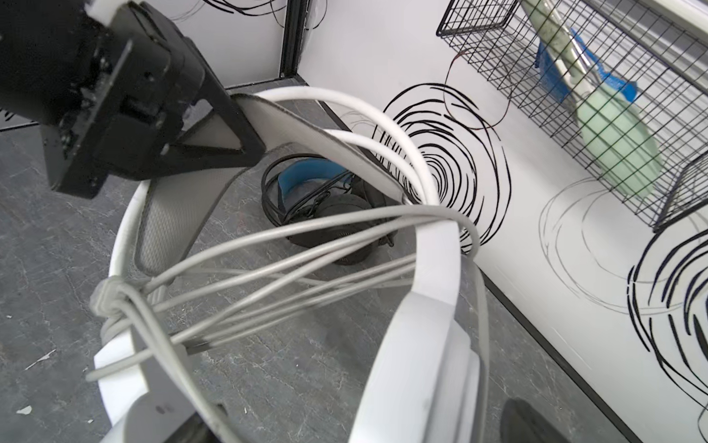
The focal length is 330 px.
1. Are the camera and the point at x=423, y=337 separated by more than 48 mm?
yes
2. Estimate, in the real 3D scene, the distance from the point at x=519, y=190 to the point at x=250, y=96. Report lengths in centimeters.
47.3 cm
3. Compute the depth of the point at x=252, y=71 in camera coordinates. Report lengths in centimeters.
76.3 cm
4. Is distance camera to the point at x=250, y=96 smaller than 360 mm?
yes
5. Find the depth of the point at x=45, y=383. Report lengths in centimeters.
33.6 cm
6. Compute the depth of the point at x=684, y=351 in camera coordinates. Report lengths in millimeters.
434 mm
